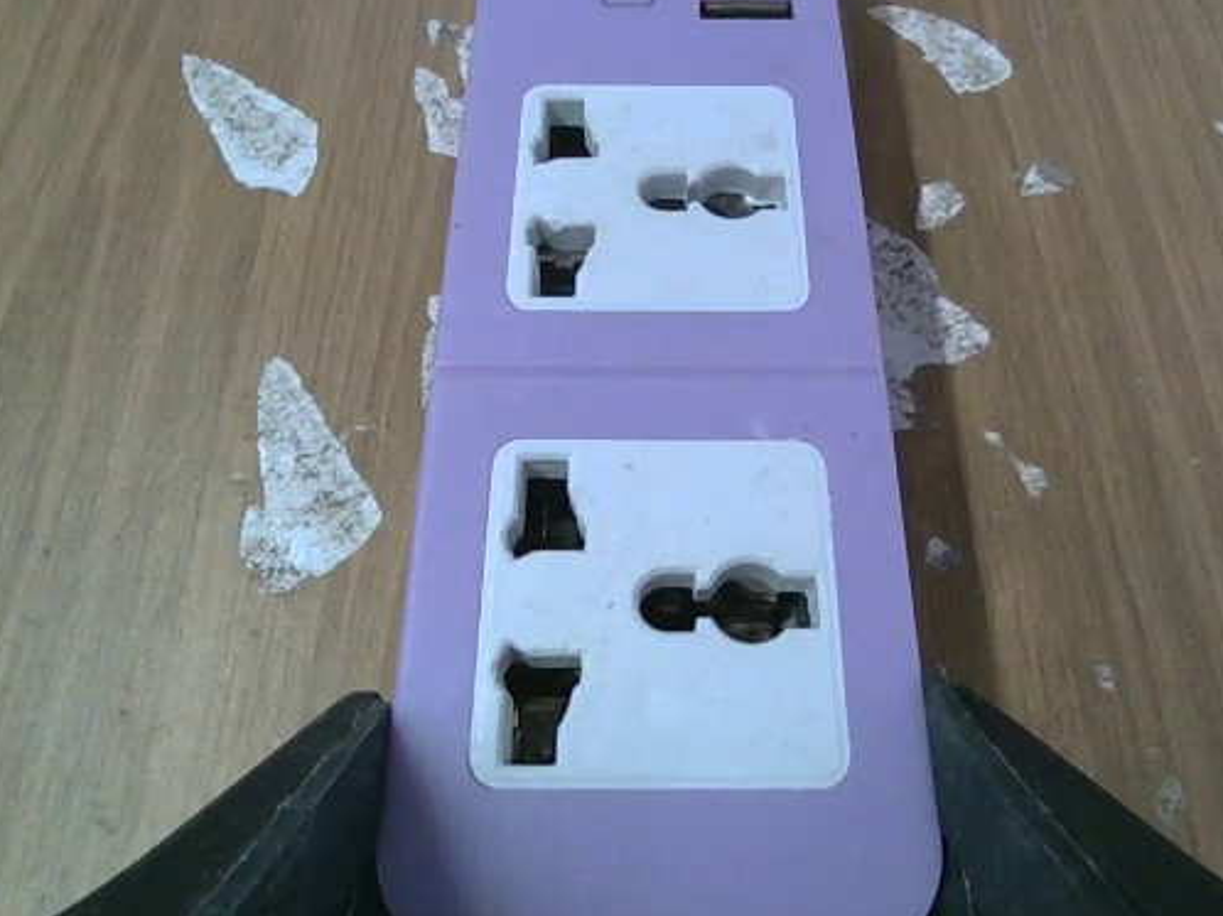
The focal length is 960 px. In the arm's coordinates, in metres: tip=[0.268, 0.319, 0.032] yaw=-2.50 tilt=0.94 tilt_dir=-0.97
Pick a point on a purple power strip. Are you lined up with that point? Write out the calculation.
Purple power strip: at (570, 877)
Going straight down, the gripper lands at: (659, 746)
Offset right in the picture ≈ -0.008 m
Offset up in the picture ≈ -0.013 m
Picture right, in the arm's axes = (cos(yaw), sin(yaw)) = (cos(-2.50), sin(-2.50)) = (-0.801, -0.598)
Picture up, in the arm's axes = (-sin(yaw), cos(yaw)) = (0.598, -0.801)
Move = offset right × picture right + offset up × picture up = -0.008 × (-0.801, -0.598) + (-0.013) × (0.598, -0.801) = (-0.001, 0.015) m
Target = tip + move = (0.268, 0.319) + (-0.001, 0.015) = (0.267, 0.334) m
Length of the move = √((-0.001)² + 0.015²) = 0.015 m
Lined up (within 0.02 m)? 0.015 < 0.02, so yes
